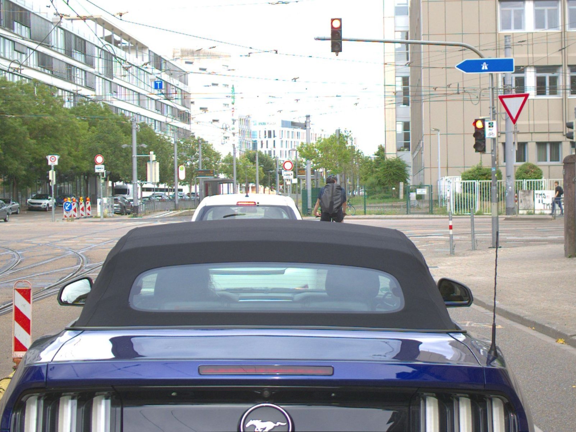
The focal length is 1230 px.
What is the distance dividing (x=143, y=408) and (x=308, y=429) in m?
0.50

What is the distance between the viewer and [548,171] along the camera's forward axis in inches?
2891

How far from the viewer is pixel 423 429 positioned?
3.60 m

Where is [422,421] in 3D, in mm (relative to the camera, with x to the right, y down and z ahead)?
(402, 609, 3683)

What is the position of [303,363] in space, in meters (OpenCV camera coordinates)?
(0.05, 0.45, 3.80)

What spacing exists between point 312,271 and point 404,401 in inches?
40.1

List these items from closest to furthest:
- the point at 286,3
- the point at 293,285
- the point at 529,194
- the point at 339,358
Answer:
the point at 339,358, the point at 293,285, the point at 286,3, the point at 529,194

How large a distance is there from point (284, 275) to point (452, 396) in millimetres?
1033

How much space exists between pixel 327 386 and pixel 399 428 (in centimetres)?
25

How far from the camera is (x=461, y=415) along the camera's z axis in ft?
12.0

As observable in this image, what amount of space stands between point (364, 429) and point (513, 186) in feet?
236

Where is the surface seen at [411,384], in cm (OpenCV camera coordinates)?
(37, 50, 368)

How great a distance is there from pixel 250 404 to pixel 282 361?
34cm

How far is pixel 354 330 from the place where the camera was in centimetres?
418

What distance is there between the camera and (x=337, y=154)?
251 ft

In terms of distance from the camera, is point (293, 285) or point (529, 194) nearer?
point (293, 285)

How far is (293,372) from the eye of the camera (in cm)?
377

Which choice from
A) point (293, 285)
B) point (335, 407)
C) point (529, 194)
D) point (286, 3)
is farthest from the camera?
point (529, 194)

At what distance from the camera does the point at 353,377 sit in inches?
146

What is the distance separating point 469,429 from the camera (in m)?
3.73

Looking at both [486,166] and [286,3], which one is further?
[486,166]

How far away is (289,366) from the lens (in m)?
3.87

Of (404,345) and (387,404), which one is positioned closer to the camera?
(387,404)
